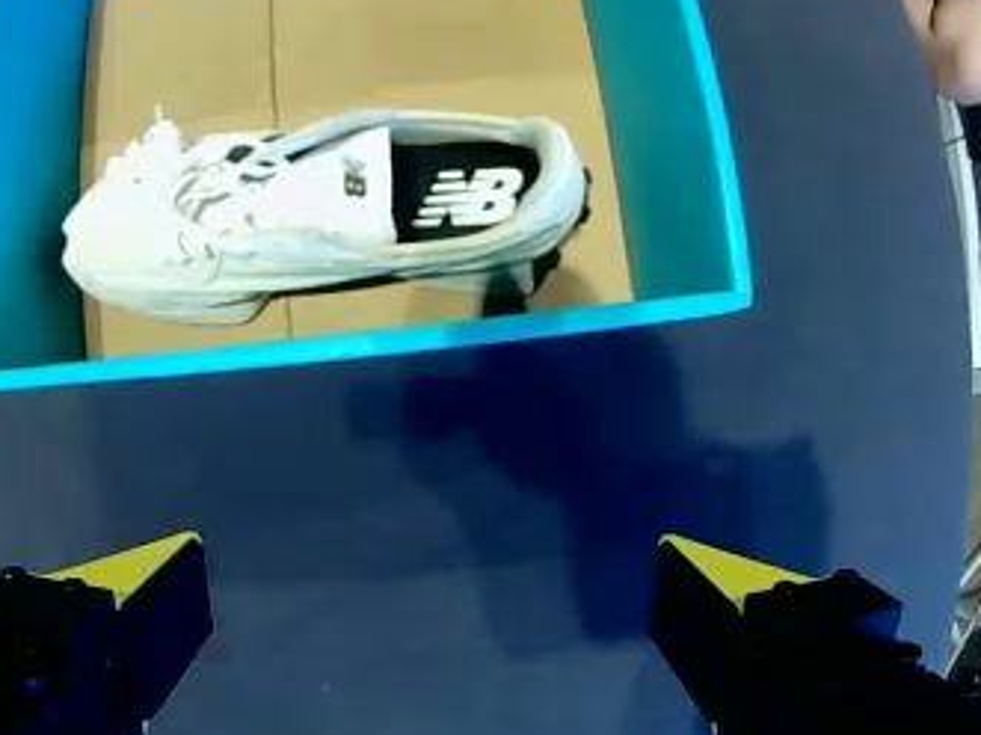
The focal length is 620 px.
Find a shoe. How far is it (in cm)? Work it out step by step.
Pixel: (197, 229)
Endpoints: (320, 122), (327, 284)
Size in the image = sqrt((327 - 320)**2 + (284 - 122)**2) = 162 px
Physical size ~ 7.6 cm
Depth = focal length * physical size / size in the image = 620 * 7.6 / 162 = 29.1 cm
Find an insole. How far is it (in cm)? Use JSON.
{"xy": [454, 191], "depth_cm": 32.7}
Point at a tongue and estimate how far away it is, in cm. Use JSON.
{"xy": [336, 191], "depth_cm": 26.9}
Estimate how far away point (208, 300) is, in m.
0.32
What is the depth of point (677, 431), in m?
0.37
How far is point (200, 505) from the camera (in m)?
0.37
